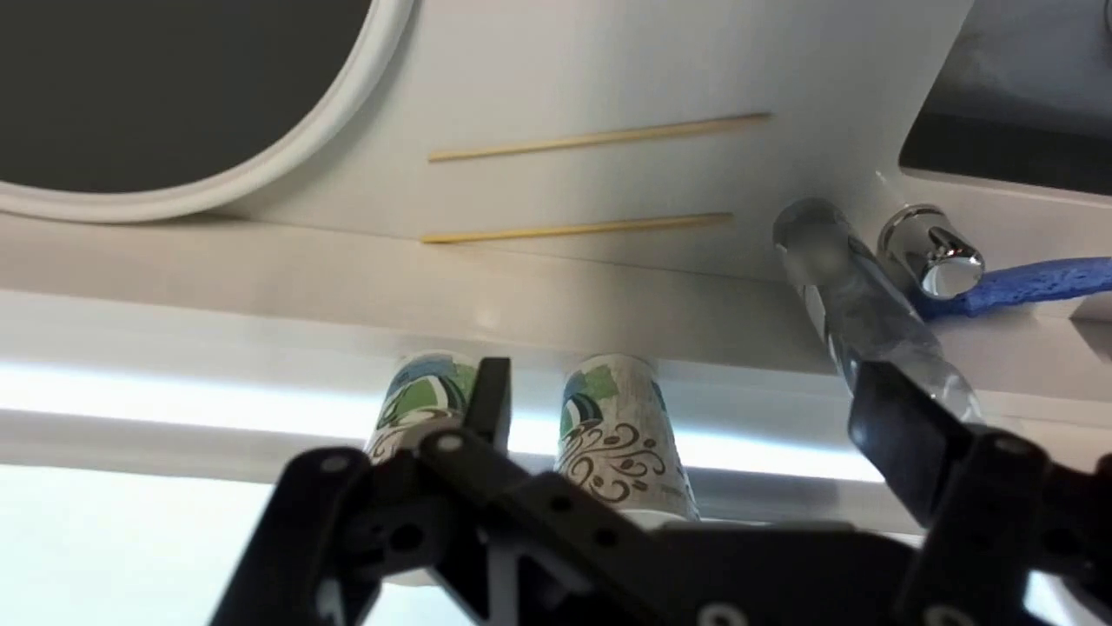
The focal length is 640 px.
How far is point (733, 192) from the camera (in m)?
0.441
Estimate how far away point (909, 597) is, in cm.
7.3
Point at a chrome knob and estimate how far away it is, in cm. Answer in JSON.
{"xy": [924, 244], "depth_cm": 43.0}
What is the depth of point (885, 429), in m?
0.145
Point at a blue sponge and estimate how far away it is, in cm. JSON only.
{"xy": [1063, 279], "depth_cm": 42.3}
